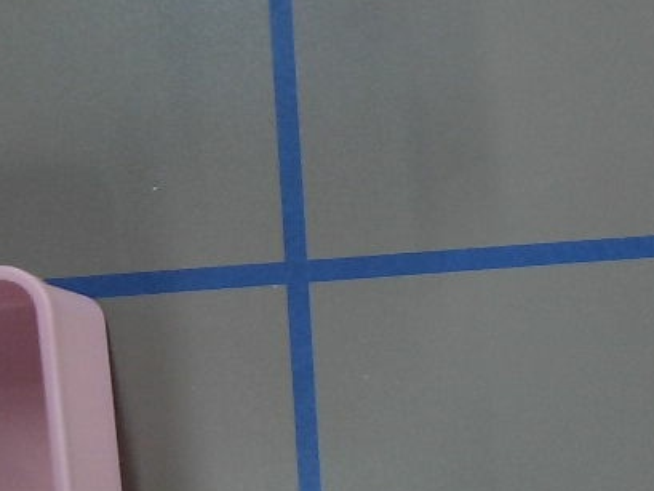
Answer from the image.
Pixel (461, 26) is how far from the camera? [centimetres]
33.9 centimetres.

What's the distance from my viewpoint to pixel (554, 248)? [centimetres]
33.6 centimetres.

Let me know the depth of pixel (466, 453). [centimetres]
32.9 centimetres.

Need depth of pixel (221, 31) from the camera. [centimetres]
33.4 centimetres.

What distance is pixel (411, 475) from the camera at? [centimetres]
32.7 centimetres.

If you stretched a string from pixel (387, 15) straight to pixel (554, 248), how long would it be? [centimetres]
12.9 centimetres.

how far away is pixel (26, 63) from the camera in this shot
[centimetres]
33.0 centimetres.

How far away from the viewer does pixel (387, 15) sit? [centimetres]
33.8 centimetres.

